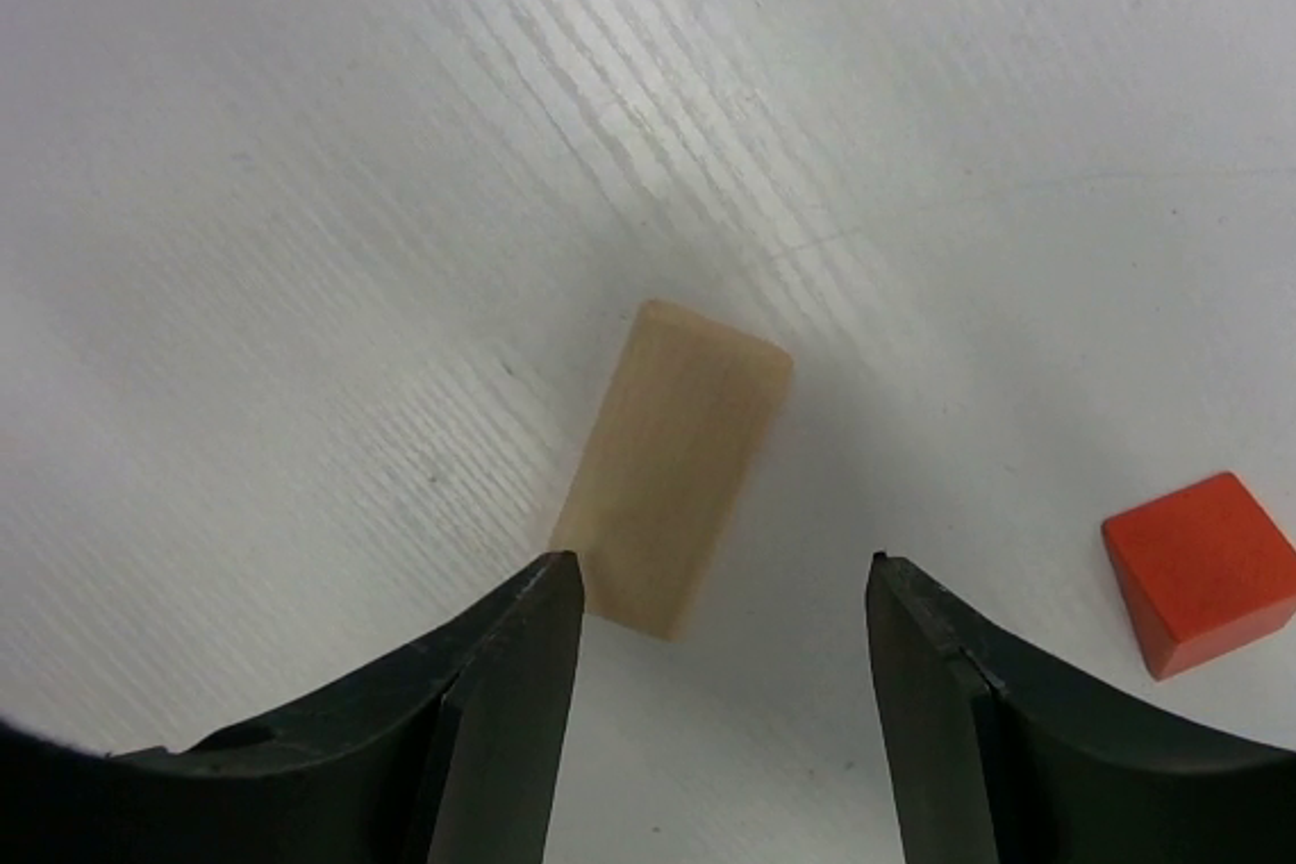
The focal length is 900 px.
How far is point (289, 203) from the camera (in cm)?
16.2
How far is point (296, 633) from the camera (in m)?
0.178
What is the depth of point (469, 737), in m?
0.089
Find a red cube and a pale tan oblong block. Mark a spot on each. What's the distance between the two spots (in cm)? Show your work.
Red cube: pixel (1206, 571), depth ≈ 17.4 cm
Pale tan oblong block: pixel (671, 464), depth ≈ 17.4 cm
Difference across the image ≈ 10.6 cm
Depth difference = 17.4 - 17.4 = 0.0 cm
Total distance = √(difference across the image² + depth difference²) = √(10.6² + 0.0²) = 10.6 cm
